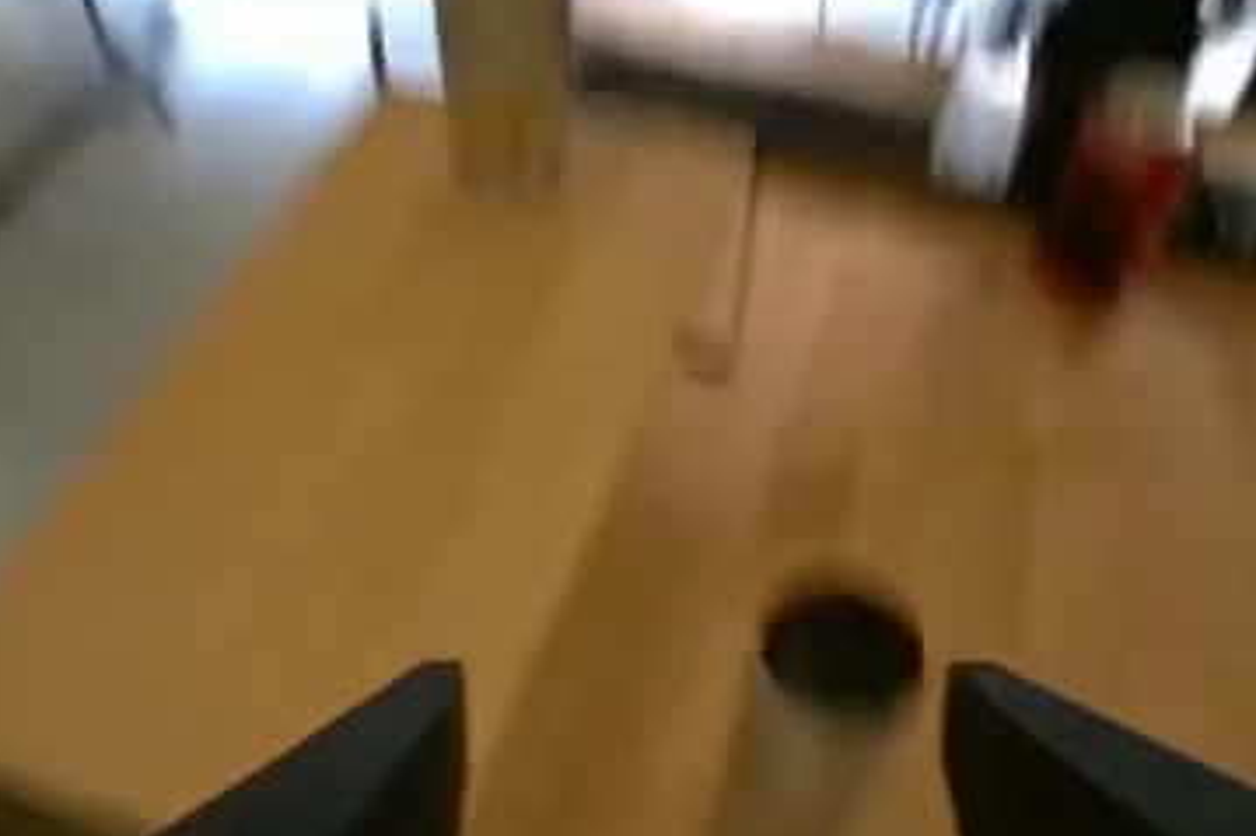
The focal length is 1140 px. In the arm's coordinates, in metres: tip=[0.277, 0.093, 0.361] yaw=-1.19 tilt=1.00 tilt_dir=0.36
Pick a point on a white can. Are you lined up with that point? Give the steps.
White can: at (834, 683)
Spot straight below the gripper: below the image
Gap right in the image ≈ 0.070 m
Gap up in the image ≈ 0.125 m
Image right, in the arm's axes = (cos(yaw), sin(yaw)) = (cos(-1.19), sin(-1.19)) = (0.372, -0.928)
Image up, in the arm's axes = (-sin(yaw), cos(yaw)) = (0.928, 0.372)
Move = gap right * image right + gap up * image up = 0.070 * (0.372, -0.928) + 0.125 * (0.928, 0.372) = (0.142, -0.018) m
New position = tip + move = (0.277, 0.093) + (0.142, -0.018) = (0.419, 0.075) m
Distance to move = sqrt(0.142^2 + (-0.018)^2) = 0.143 m
Lined up (within 0.02 m)? 0.143 >= 0.02, so no
